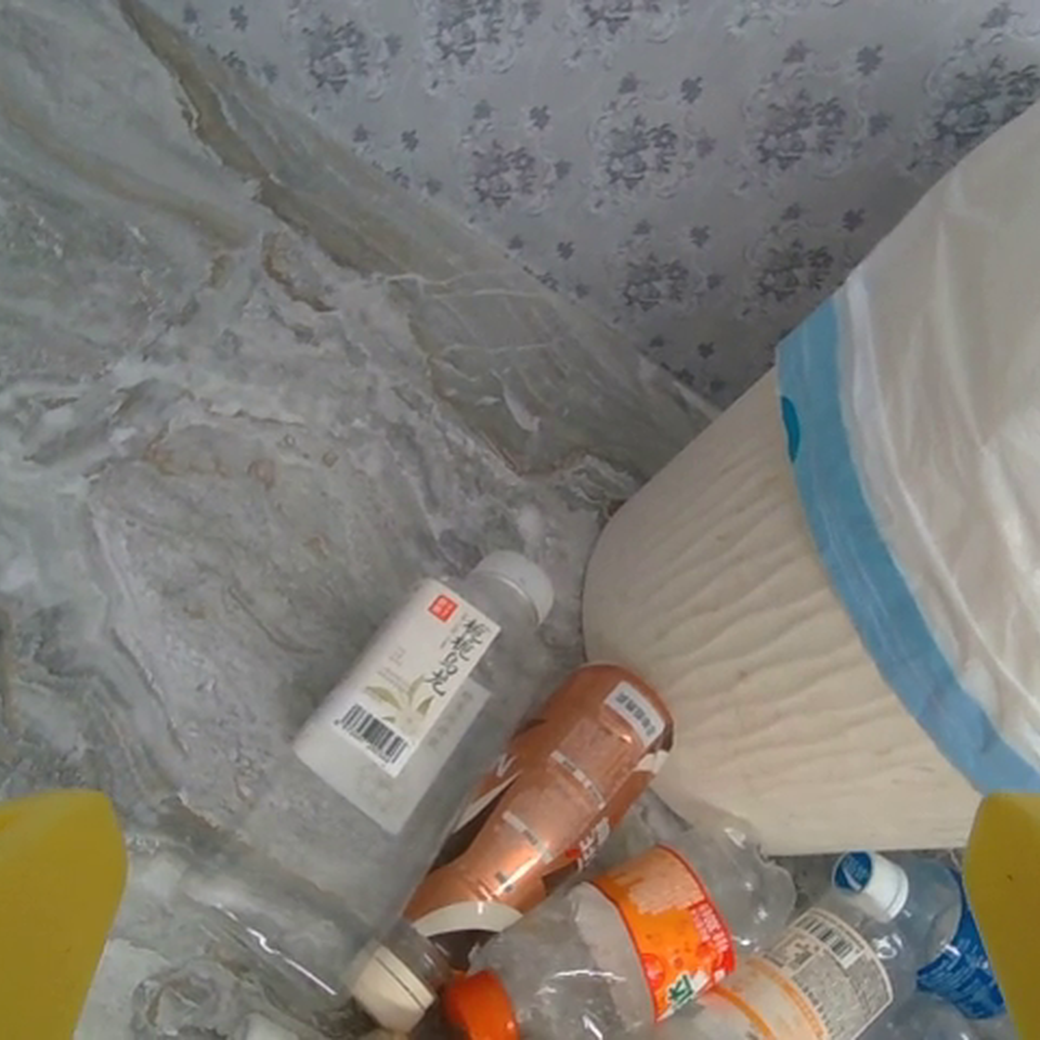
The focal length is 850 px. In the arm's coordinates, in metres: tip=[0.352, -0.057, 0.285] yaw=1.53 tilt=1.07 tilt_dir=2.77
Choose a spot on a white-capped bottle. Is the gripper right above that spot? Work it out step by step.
White-capped bottle: pixel (319, 872)
Spot straight below the gripper: (155, 961)
Offset right in the picture ≈ 0.055 m
Offset up in the picture ≈ 0.033 m
Picture right, in the arm's axes = (cos(yaw), sin(yaw)) = (cos(1.53), sin(1.53)) = (0.041, 0.999)
Picture up, in the arm's axes = (-sin(yaw), cos(yaw)) = (-0.999, 0.041)
Move = offset right · picture right + offset up · picture up = 0.055 · (0.041, 0.999) + 0.033 · (-0.999, 0.041) = (-0.031, 0.056) m
New position = tip + move = (0.352, -0.057) + (-0.031, 0.056) = (0.321, -0.001) m
Distance to move = √((-0.031)² + 0.056²) = 0.064 m
Lined up (within 0.02 m)? 0.064 ≥ 0.02, so no
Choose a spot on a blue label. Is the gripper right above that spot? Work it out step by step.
Blue label: pixel (960, 976)
Spot straight below the gripper: (155, 961)
Offset right in the picture ≈ 0.356 m
Offset up in the picture ≈ 0.001 m
Picture right, in the arm's axes = (cos(yaw), sin(yaw)) = (cos(1.53), sin(1.53)) = (0.041, 0.999)
Picture up, in the arm's axes = (-sin(yaw), cos(yaw)) = (-0.999, 0.041)
Move = offset right · picture right + offset up · picture up = 0.356 · (0.041, 0.999) + 0.001 · (-0.999, 0.041) = (0.014, 0.356) m
New position = tip + move = (0.352, -0.057) + (0.014, 0.356) = (0.366, 0.299) m
Distance to move = √(0.014² + 0.356²) = 0.356 m
Lined up (within 0.02 m)? 0.356 ≥ 0.02, so no
